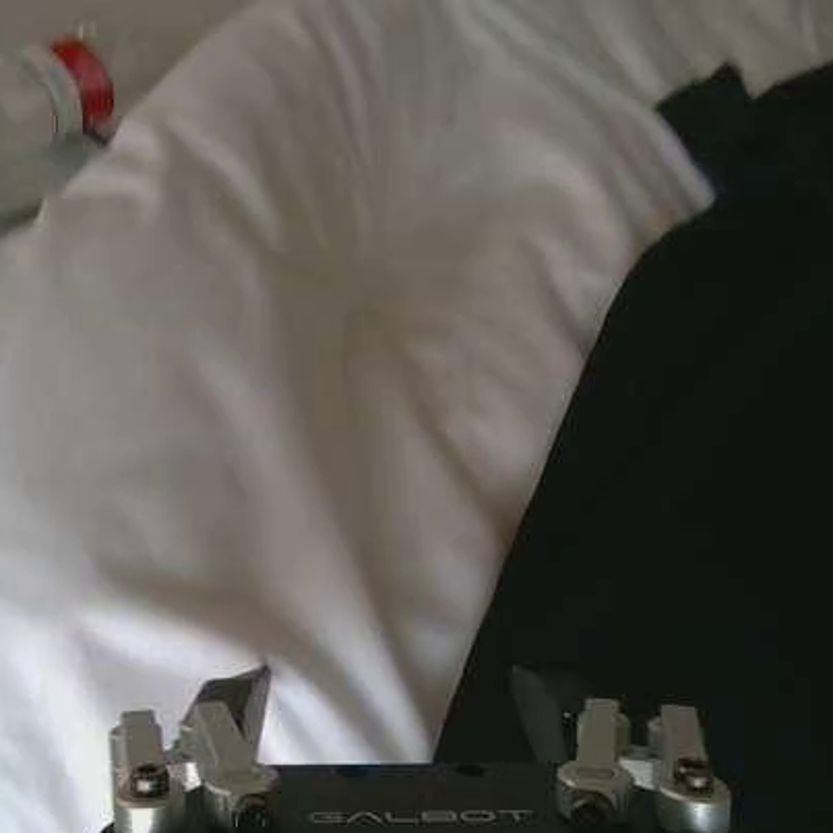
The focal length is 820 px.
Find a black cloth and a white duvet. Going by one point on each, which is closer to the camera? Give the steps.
Black cloth: at (757, 542), depth ≈ 32.4 cm
White duvet: at (220, 422), depth ≈ 26.3 cm
Depths: 26.3 < 32.4
Answer: white duvet
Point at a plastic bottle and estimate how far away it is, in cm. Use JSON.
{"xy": [42, 94], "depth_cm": 59.3}
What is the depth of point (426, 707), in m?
0.260
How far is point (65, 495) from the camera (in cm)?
23.8
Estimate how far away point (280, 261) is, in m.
0.313
